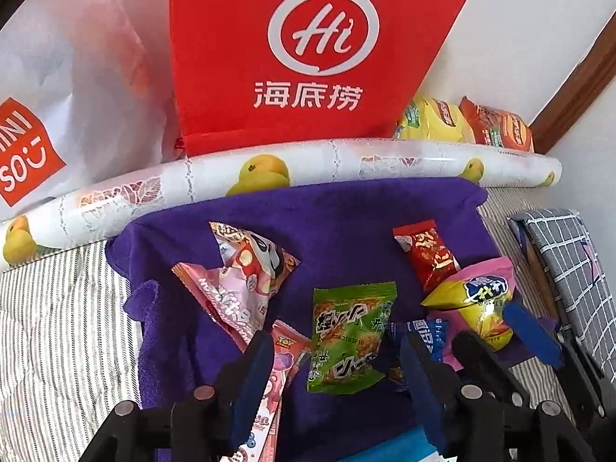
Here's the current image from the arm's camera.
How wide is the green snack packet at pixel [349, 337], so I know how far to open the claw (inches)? 1.9in
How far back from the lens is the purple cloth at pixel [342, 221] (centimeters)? 26.5cm
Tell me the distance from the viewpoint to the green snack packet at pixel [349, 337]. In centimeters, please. 17.6cm
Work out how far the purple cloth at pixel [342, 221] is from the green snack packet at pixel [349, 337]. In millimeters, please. 124mm
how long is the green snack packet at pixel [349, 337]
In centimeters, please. 7.7cm
